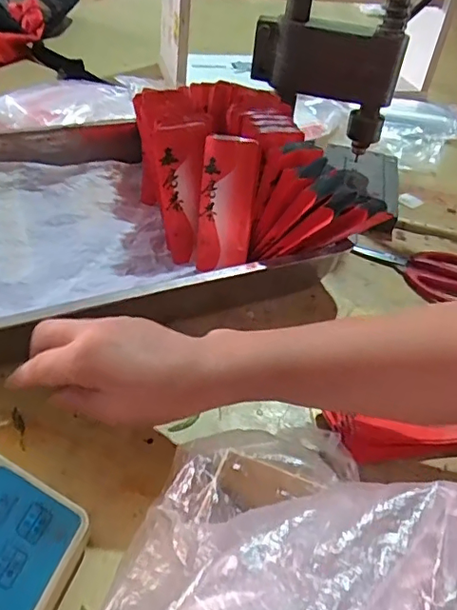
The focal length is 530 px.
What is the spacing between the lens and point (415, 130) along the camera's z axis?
92.1 cm

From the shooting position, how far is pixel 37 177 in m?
0.625

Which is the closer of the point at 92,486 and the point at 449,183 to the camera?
the point at 92,486

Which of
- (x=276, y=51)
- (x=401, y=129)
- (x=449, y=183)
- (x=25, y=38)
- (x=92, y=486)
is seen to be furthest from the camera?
(x=25, y=38)

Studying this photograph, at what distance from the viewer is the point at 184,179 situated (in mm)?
537

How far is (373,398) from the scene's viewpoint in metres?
0.363

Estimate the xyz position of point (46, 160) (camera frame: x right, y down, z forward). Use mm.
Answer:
(-237, -188, 668)

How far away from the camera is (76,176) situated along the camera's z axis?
2.135 feet

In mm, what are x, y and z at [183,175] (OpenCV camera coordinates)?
(-46, -134, 535)

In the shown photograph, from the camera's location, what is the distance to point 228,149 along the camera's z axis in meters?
0.495

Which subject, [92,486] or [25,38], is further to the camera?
[25,38]

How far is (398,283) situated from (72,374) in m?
0.399

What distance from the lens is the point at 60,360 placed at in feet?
1.145

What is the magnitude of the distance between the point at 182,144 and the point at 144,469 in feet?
1.009

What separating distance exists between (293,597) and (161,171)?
423 mm

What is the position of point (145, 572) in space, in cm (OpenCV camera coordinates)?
(-4.1, 13.1, 27.1)

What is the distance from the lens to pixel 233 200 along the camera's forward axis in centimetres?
52.4

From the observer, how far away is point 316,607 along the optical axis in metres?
0.211

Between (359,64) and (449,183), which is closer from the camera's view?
(359,64)

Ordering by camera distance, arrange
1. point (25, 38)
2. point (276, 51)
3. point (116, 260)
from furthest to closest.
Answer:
1. point (25, 38)
2. point (276, 51)
3. point (116, 260)

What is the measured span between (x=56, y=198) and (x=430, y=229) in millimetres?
483

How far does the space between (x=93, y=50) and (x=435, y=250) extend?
51.29 inches

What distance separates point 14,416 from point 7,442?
22 mm
